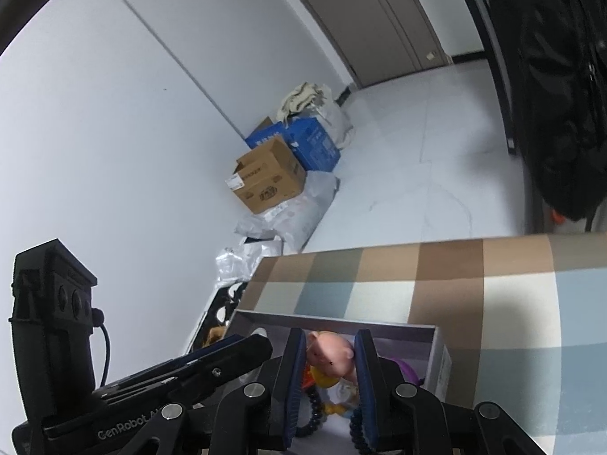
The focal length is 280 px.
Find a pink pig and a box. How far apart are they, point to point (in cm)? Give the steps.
Pink pig: pixel (329, 351), depth: about 11.1 cm
Box: pixel (268, 176), depth: about 103.4 cm
Offset across the image: about 46.4 cm
Depth offset = 103.4 - 11.1 = 92.3 cm
Straight-line distance = sqrt(offset across the image^2 + depth offset^2) = sqrt(46.4^2 + 92.3^2) = 103.3 cm
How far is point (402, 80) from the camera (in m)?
1.787
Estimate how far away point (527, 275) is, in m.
0.181
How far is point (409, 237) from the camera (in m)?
0.845
